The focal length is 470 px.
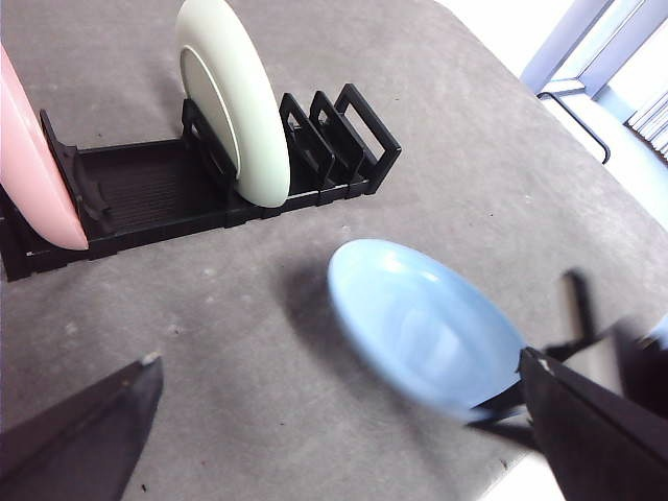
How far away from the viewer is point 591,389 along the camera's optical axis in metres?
0.097

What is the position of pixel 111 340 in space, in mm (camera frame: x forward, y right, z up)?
(387, -188, -73)

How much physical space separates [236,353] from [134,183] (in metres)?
0.205

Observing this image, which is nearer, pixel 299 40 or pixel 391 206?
pixel 391 206

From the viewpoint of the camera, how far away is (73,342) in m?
0.375

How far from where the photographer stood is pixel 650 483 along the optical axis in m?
0.076

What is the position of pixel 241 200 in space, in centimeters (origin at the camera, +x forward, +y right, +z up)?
(48.5, -10.3, 5.1)

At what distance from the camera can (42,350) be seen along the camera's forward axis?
0.364 m

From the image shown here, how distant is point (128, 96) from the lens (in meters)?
0.552

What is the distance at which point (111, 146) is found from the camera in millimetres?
477

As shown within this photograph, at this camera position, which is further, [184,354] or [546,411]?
[184,354]

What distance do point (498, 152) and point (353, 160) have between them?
0.344 metres

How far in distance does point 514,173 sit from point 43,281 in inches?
26.35

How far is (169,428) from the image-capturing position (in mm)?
366

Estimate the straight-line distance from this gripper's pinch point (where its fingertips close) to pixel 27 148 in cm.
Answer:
25.5

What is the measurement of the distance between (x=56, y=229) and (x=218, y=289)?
15.6 centimetres

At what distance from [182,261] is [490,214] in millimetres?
440

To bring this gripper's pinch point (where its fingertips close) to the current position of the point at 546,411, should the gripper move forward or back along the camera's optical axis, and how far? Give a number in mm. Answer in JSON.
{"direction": "back", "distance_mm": 17}

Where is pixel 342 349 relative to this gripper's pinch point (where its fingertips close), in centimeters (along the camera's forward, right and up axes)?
(33.7, 0.0, -6.6)

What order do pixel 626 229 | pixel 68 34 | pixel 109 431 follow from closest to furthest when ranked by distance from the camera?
pixel 109 431 < pixel 68 34 < pixel 626 229

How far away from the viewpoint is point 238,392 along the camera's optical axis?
0.400 metres

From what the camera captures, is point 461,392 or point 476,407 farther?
point 461,392

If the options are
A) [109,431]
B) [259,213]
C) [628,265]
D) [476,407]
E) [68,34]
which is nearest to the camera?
[109,431]

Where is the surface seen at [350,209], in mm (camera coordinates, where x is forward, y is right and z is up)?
(584, 10, 52)

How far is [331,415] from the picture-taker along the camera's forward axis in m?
0.417

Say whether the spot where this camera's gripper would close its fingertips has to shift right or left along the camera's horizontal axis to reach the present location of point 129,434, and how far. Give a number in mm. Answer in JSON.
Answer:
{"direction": "left", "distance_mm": 48}

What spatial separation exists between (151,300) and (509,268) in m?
0.446
